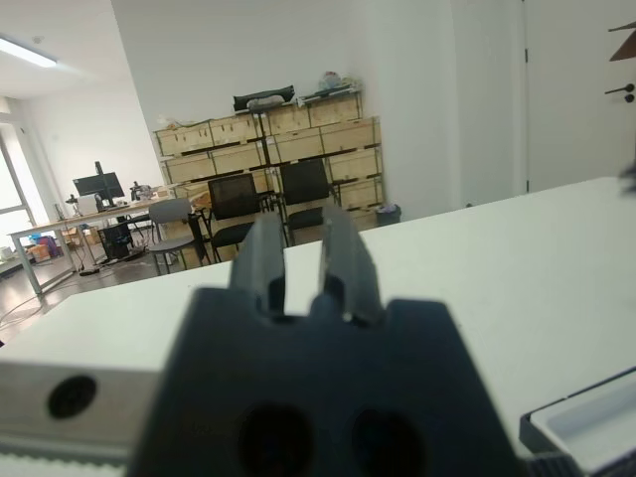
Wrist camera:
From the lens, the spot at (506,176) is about 8.3 feet away.
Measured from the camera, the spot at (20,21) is 9.0 feet away.
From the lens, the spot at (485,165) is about 8.1 feet away.
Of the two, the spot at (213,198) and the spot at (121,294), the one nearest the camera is the spot at (121,294).
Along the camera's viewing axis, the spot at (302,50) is 9.0 feet out.
